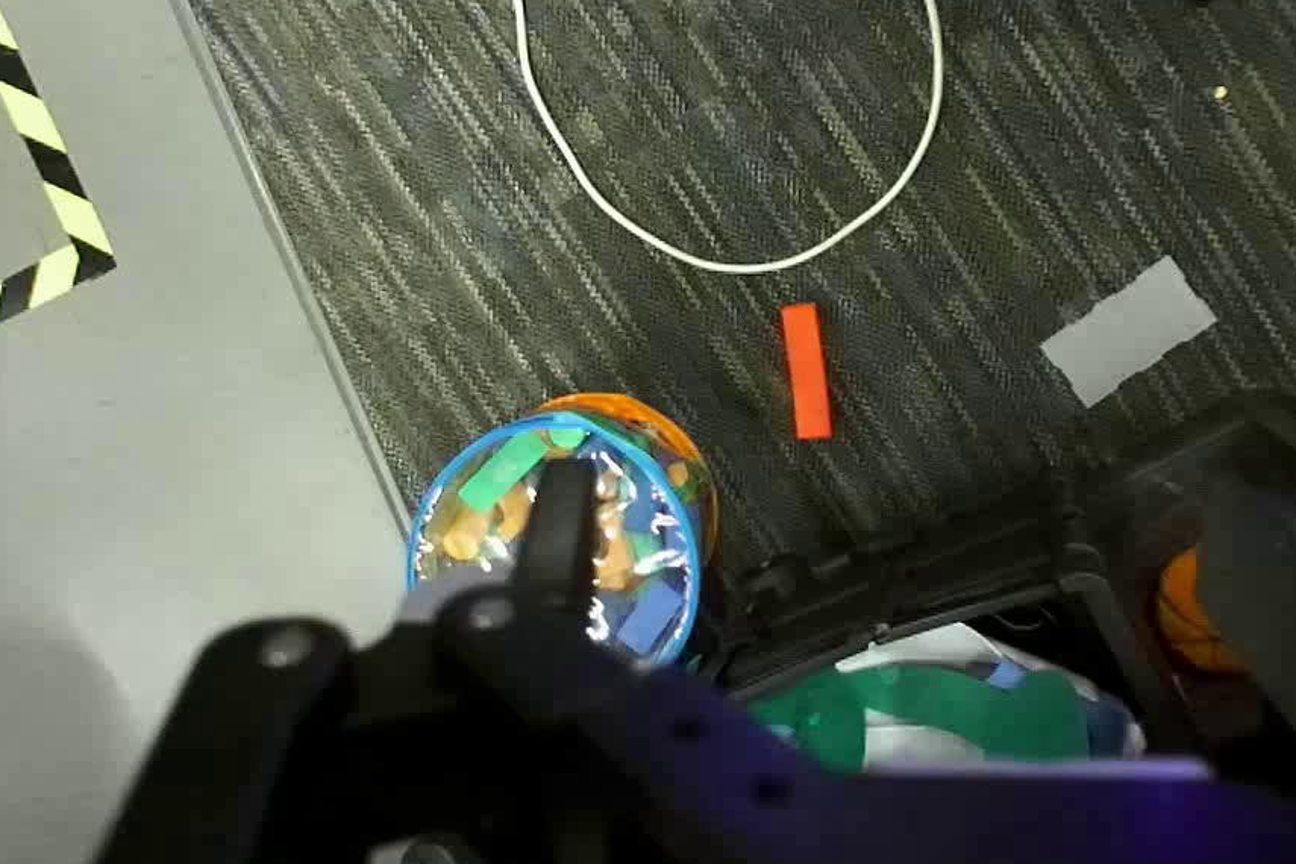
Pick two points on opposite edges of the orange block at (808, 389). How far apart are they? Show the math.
Real size ≈ 6.4 cm
Opposite edges: (798, 305), (815, 438)
Size in the image = sqrt((815 - 798)^2 + (438 - 305)^2) = 134 px
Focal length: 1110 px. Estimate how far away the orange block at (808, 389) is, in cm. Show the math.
Depth = focal length * real size / size in the image = 1110 * 6.4 / 134 = 53.0 cm
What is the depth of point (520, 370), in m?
0.556
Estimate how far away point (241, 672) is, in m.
0.102
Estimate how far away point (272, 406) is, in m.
0.580
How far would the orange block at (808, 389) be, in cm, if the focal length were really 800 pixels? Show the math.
Depth = focal length * real size / size in the image = 800 * 6.4 / 134 = 38.2 cm
